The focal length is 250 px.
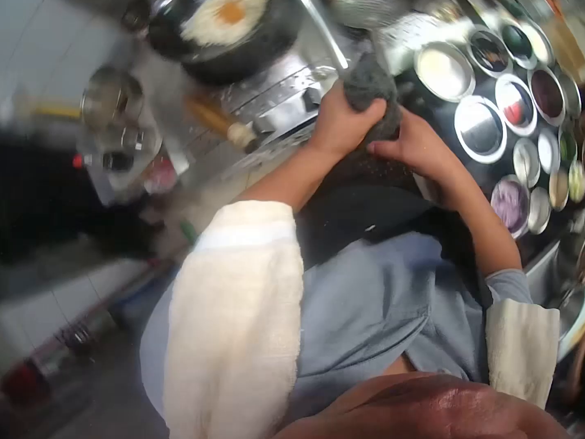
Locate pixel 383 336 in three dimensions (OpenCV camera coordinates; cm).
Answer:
(6.8, 8.9, 16.6)

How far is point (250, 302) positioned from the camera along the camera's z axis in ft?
0.586

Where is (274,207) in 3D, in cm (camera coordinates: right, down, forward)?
(-1.7, -1.1, 23.0)

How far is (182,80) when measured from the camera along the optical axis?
2.277ft

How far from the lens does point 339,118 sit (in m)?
0.297

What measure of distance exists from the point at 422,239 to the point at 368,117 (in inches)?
6.54

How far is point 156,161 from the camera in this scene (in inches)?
31.75

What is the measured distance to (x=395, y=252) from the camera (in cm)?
24.2

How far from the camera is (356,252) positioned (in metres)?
0.239

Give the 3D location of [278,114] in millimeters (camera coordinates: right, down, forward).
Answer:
(-35, -270, 614)

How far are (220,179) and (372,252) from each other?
73.3cm

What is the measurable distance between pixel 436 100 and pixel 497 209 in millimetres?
503

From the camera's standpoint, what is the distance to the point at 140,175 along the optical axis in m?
0.844

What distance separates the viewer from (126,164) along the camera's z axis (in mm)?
805

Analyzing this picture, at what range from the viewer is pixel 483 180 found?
60.4cm
